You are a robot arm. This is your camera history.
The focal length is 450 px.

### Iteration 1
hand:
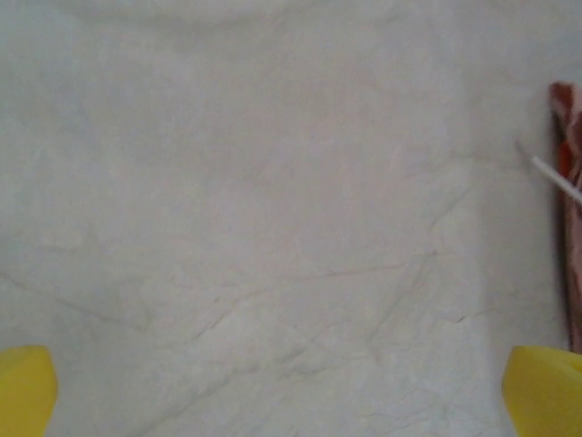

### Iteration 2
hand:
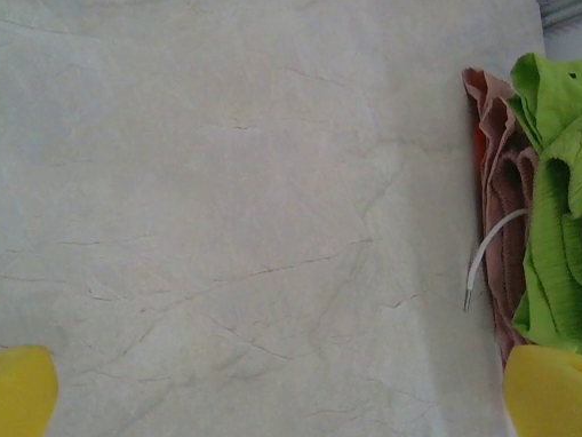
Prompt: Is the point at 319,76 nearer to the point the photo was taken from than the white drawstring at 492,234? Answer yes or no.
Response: yes

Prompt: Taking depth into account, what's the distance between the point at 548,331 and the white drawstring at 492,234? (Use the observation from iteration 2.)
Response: 9.3cm

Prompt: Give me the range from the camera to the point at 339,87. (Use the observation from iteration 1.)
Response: 27.8cm

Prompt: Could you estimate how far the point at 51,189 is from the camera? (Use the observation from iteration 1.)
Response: 17.8cm

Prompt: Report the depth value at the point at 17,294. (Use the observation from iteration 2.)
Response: 16.1cm

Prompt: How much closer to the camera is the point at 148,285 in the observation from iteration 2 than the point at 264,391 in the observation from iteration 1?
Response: 3.3cm

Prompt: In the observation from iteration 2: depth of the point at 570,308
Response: 38.7cm

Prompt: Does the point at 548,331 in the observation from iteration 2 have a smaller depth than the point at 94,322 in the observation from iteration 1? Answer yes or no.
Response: no

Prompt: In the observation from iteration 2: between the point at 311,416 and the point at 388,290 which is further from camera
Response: the point at 388,290

